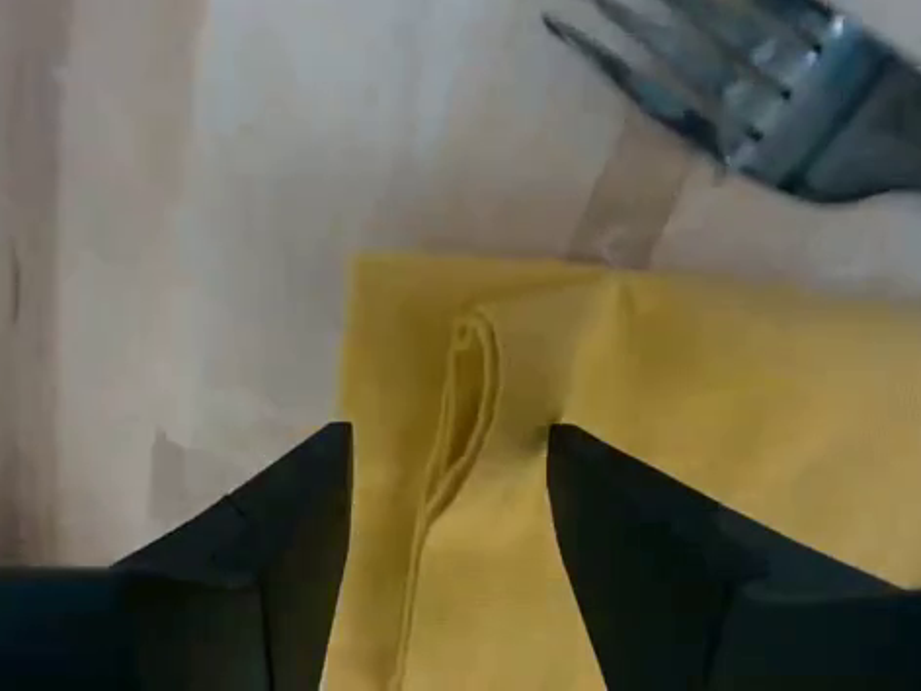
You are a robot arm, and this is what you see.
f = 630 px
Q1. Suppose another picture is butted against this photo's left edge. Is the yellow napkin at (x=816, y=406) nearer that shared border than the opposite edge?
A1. No

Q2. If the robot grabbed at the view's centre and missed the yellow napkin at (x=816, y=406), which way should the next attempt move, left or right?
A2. Right

